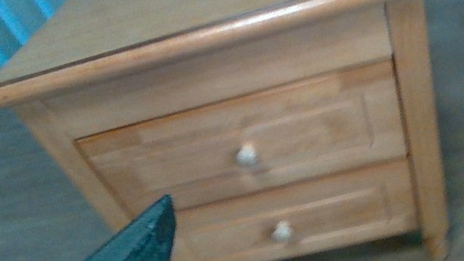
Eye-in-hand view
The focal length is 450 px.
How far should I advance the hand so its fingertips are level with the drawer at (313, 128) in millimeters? About 358 millimetres
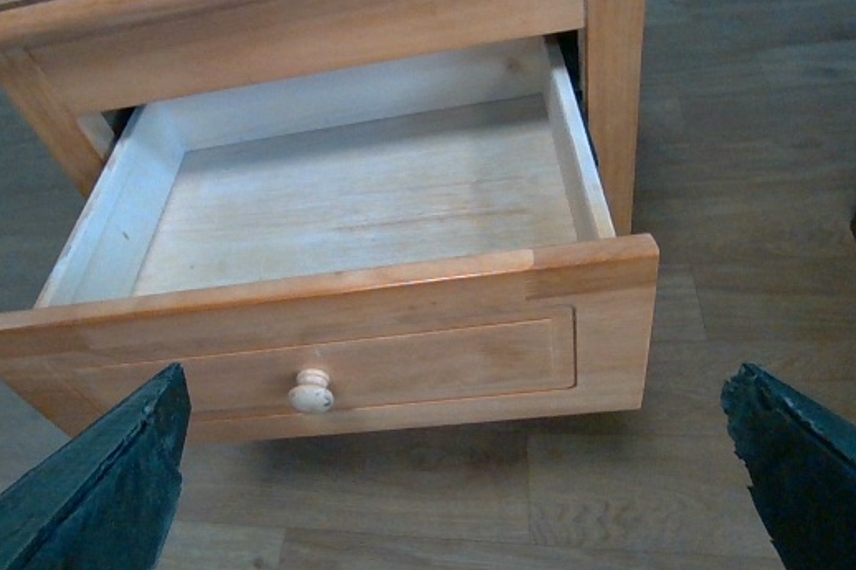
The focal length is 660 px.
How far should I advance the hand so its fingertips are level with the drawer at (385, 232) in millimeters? About 348 millimetres
